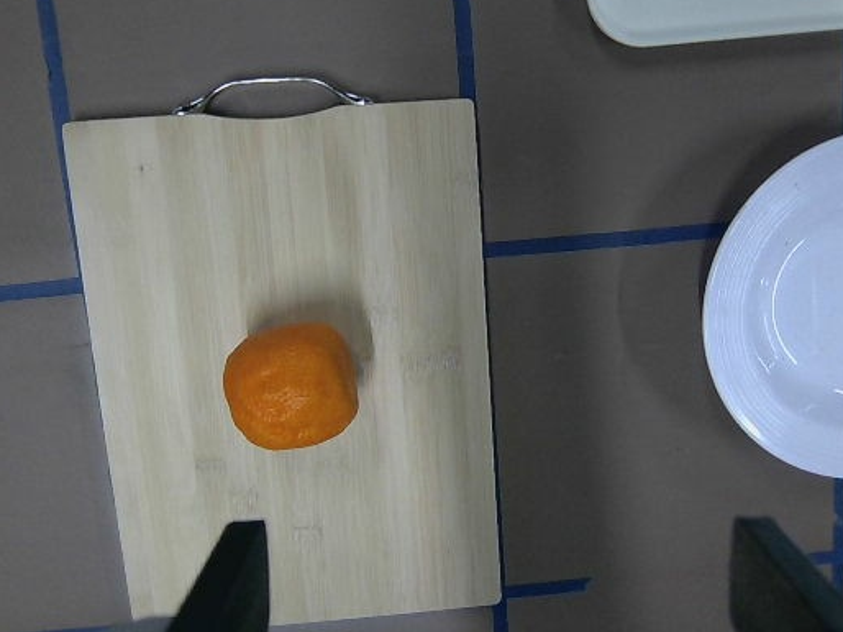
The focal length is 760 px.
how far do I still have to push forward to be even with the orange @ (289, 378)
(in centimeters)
Approximately 24.9 cm.
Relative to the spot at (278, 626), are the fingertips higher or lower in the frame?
In the frame, the fingertips appear higher than the spot at (278, 626).
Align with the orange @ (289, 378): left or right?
Left, no doubt.
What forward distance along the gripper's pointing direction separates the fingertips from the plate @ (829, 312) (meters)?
0.334 m from the fingertips.
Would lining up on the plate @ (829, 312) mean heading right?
Yes
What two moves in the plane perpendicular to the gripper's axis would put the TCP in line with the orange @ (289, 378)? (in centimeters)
It's 9.3 cm left and 3.1 cm down in the gripper's frame.
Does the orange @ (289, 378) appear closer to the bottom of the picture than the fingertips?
No.
